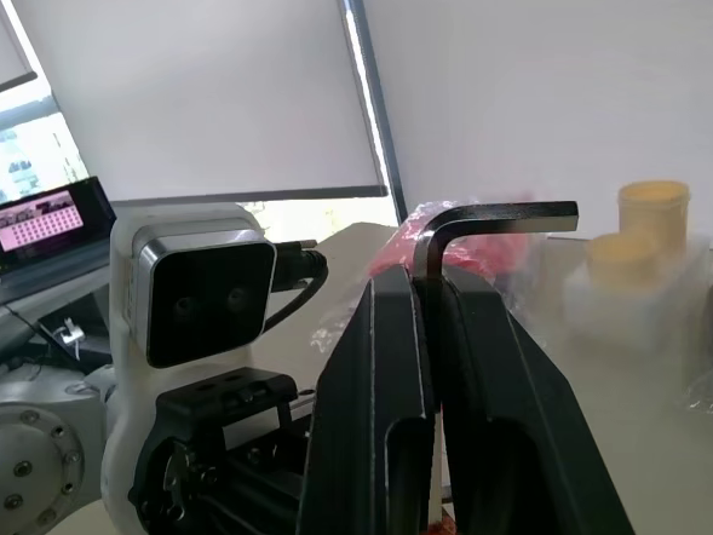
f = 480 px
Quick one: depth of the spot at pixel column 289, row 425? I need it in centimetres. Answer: 16.1 centimetres
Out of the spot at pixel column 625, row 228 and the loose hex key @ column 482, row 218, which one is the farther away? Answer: the spot at pixel column 625, row 228
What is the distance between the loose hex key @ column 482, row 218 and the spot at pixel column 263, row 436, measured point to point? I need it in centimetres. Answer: 10.4 centimetres
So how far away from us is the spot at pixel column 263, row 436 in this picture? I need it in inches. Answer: 6.0 inches
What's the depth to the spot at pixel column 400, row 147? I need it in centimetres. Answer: 95.8 centimetres
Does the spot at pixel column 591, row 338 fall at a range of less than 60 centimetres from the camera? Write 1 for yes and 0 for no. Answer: 1
